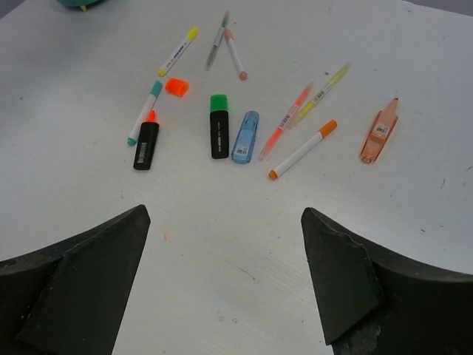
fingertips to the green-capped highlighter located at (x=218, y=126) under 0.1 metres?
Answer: no
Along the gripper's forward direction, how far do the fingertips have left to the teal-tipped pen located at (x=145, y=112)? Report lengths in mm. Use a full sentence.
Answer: Counting only the direction the gripper points, the teal-tipped pen located at (x=145, y=112) is ahead of the jaw tips by 289 millimetres.
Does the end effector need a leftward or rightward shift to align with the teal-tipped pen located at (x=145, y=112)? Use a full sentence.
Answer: The teal-tipped pen located at (x=145, y=112) is positioned to the gripper's left.
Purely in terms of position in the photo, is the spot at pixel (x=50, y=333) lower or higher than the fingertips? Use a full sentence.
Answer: In the photo, the spot at pixel (x=50, y=333) appears lower than the fingertips.
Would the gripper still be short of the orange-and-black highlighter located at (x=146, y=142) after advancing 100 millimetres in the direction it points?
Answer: yes
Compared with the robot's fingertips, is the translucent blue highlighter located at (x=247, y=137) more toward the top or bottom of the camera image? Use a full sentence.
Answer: The translucent blue highlighter located at (x=247, y=137) is nearer the top of the camera image than the robot's fingertips.
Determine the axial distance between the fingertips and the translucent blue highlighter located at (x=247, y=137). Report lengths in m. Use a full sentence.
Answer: The gripper's remaining advance to be level with the translucent blue highlighter located at (x=247, y=137) is 0.219 metres.
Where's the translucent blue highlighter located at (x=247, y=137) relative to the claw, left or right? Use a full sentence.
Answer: Relative to the end effector, the translucent blue highlighter located at (x=247, y=137) falls on the right.
